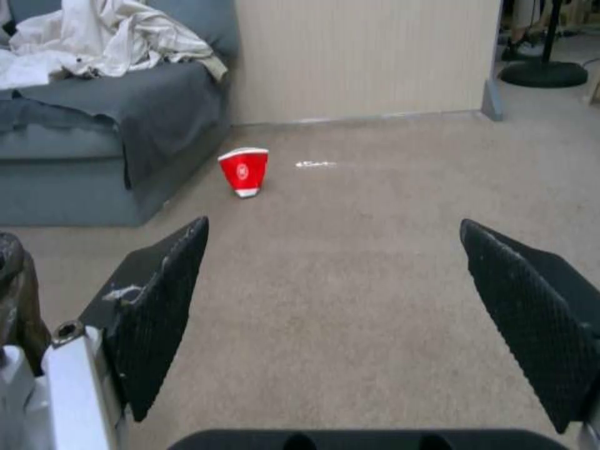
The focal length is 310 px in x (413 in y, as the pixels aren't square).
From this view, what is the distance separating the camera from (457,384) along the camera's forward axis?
0.45 m

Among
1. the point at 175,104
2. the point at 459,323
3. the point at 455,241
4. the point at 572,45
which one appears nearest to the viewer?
the point at 459,323

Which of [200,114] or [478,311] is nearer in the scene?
[478,311]

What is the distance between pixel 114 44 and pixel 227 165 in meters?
0.53

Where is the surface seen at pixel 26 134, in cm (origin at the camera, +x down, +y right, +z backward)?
(-18.9, -70.3, -78.6)

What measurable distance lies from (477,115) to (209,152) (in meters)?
1.14

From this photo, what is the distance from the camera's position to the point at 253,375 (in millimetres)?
486

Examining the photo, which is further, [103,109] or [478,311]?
[103,109]

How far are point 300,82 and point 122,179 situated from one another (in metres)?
0.85

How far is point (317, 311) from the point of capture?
0.58 metres

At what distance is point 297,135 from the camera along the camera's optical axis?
131.8 cm

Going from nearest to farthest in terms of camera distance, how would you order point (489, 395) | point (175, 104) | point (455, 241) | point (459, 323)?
point (489, 395)
point (459, 323)
point (455, 241)
point (175, 104)

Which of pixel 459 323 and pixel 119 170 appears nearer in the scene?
pixel 459 323

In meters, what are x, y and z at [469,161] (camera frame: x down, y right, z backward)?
(-0.172, 0.564, -0.998)

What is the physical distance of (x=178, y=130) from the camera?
94.9cm

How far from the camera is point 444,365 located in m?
0.47

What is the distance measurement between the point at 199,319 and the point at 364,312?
0.32m

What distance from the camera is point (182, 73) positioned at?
1.01 metres

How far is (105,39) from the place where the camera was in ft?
3.35

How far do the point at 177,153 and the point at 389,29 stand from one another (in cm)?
93.2

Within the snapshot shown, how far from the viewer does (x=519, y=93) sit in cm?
148.8

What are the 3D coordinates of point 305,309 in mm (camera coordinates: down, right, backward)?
(112, 15, -585)

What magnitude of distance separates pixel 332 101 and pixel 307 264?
2.908 feet
